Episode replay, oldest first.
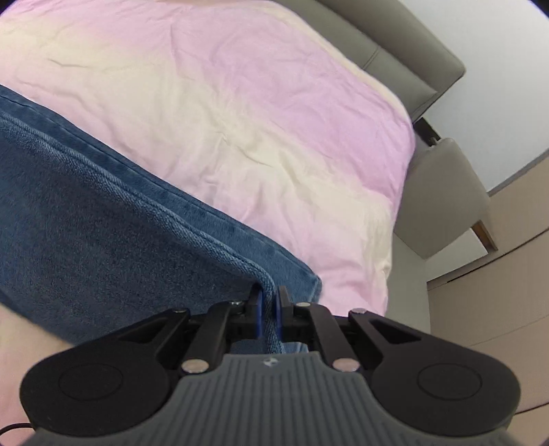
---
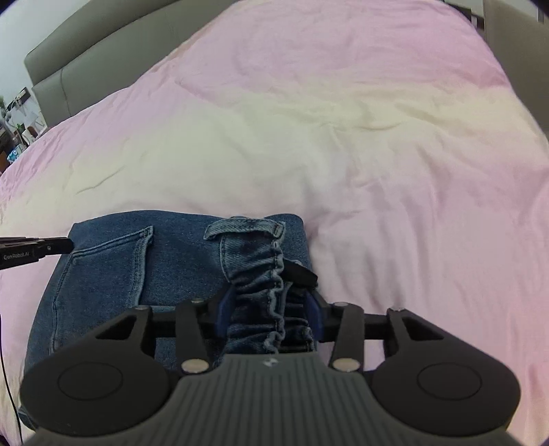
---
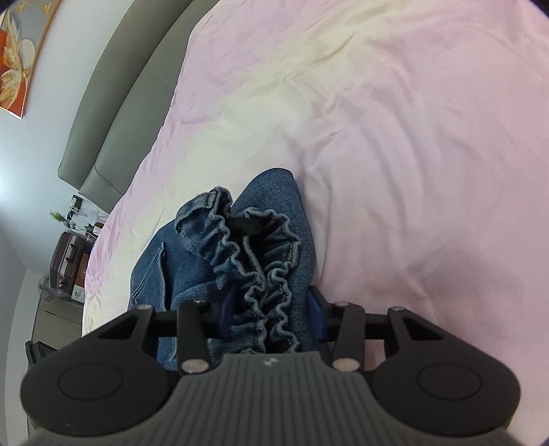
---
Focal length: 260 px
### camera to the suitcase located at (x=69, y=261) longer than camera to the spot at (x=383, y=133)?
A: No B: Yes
B

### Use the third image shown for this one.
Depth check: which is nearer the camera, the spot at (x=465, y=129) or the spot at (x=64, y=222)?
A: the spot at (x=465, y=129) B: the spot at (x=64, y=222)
A

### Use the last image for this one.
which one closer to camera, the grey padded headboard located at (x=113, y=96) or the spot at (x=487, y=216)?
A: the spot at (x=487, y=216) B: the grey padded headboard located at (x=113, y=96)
A

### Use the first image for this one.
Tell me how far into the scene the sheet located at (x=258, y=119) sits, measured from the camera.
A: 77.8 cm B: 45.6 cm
B

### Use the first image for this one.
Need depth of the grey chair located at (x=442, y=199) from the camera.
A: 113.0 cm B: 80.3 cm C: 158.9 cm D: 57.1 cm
B

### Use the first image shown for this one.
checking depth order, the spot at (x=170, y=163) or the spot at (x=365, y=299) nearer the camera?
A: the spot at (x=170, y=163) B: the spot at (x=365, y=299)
A

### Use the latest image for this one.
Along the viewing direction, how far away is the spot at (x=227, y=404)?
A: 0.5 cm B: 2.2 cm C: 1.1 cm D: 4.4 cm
D

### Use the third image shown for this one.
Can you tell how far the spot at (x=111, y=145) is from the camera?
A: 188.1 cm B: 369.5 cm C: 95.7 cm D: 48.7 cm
C

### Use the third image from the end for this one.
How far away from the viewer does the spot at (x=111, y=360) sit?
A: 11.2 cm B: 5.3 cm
B

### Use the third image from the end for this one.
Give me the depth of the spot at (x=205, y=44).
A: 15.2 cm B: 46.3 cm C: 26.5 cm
B

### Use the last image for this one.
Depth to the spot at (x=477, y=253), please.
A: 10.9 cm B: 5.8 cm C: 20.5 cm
A

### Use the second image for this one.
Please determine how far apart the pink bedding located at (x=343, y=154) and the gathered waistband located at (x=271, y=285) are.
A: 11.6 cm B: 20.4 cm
B

